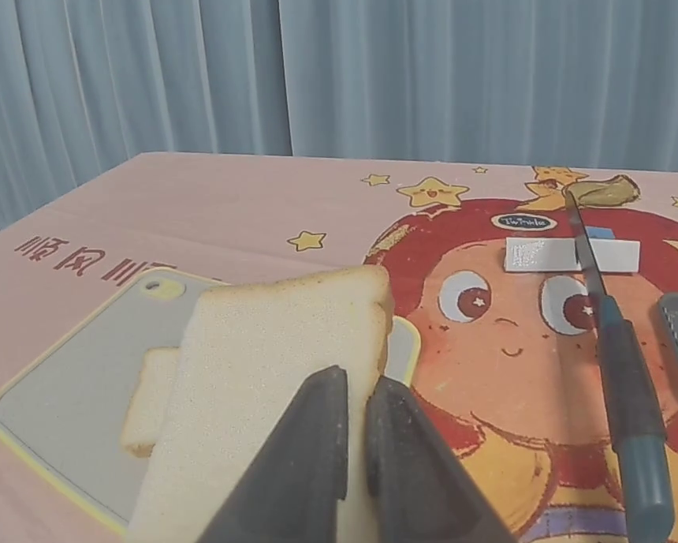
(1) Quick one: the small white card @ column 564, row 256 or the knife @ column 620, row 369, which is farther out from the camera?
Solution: The small white card.
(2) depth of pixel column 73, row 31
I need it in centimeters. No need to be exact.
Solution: 116 centimetres.
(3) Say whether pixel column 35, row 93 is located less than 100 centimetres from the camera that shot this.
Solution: No.
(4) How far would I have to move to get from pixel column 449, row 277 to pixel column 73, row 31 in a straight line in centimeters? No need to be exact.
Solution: 157 centimetres.
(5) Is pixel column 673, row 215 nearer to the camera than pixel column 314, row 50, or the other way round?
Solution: Pixel column 673, row 215.
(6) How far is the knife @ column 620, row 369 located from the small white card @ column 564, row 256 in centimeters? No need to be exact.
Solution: 16 centimetres.
